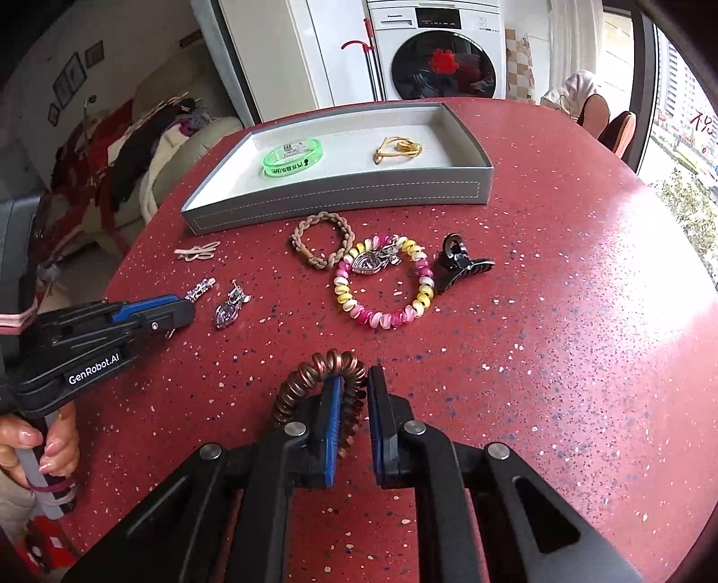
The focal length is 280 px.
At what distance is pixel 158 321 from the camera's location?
5.94 inches

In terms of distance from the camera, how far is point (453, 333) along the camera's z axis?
14.6cm

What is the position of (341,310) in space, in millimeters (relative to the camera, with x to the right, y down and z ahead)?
(-6, 2, 169)

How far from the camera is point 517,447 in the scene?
10.4cm

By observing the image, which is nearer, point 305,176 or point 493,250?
point 493,250

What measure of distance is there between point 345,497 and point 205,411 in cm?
9.9

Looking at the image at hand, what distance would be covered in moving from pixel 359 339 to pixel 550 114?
0.59 m

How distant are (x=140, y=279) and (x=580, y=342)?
0.41m

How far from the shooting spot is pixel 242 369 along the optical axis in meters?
0.16

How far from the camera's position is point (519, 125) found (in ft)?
0.99

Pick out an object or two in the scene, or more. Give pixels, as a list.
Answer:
- copper coil hair tie (323, 372)

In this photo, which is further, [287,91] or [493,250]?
[287,91]

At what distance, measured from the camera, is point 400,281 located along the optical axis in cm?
17.3

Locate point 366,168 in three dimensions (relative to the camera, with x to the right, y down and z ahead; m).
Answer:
(0.016, -0.140, 0.255)

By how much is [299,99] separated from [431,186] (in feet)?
3.38

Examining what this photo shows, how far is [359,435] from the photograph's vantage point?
0.13 meters

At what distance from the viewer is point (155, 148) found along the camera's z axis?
807 mm

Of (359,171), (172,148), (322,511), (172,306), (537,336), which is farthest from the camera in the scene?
(172,148)
